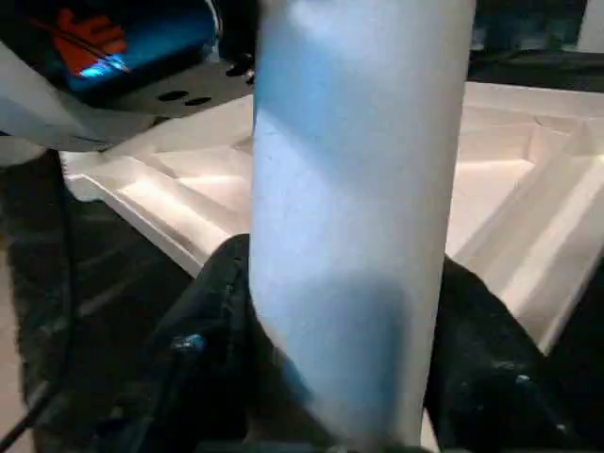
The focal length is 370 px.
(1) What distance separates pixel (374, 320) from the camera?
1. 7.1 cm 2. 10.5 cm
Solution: 1. 7.1 cm
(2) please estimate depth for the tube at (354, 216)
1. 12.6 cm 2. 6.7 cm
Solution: 2. 6.7 cm
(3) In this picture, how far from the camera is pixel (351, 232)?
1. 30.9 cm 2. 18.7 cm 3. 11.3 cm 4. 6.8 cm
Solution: 4. 6.8 cm
